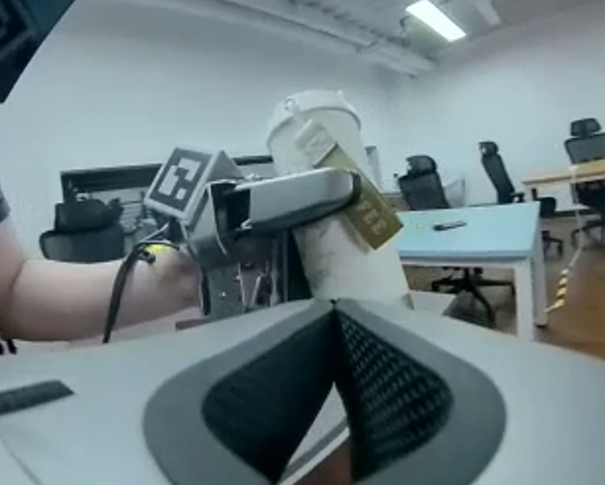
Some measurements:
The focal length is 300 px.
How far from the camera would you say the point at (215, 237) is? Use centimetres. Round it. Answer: Approximately 22 cm
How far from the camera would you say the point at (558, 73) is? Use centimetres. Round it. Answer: Approximately 228 cm
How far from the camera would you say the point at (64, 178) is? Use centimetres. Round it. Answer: Approximately 183 cm
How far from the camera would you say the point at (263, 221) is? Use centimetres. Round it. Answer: Approximately 21 cm
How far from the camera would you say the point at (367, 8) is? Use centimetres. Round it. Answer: Approximately 258 cm
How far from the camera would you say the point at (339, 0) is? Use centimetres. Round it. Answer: Approximately 239 cm
